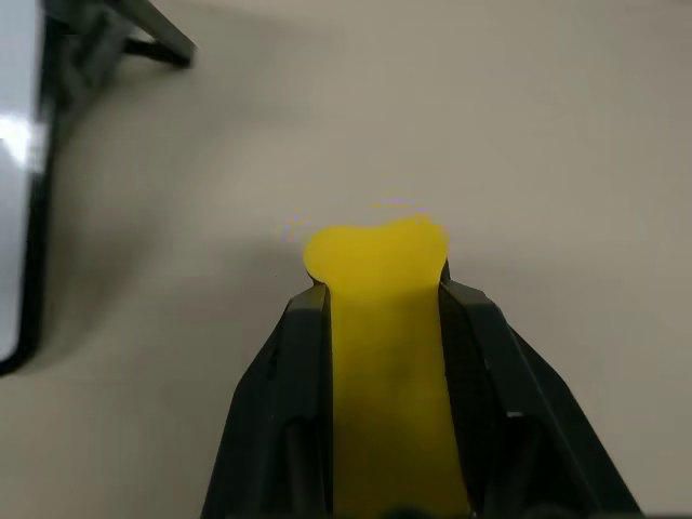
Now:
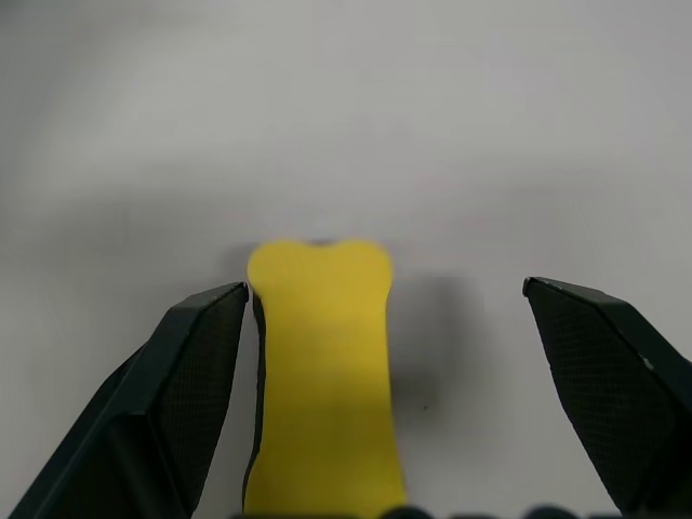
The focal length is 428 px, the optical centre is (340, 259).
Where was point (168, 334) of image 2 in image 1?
on the gripper
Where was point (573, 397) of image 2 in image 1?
on the gripper
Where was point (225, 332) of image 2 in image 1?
on the gripper
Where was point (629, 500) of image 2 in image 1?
on the gripper
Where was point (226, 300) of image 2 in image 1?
on the gripper
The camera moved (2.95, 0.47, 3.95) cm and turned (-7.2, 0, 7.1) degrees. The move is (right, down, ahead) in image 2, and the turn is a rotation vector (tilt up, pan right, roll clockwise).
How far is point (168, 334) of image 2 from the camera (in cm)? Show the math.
Same point in image 1: it moves with the camera, so can't triangulate
Depth by eye ≈ 6.9 cm
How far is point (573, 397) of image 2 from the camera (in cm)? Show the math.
Same point in image 1: it moves with the camera, so can't triangulate
Depth by eye ≈ 8.2 cm
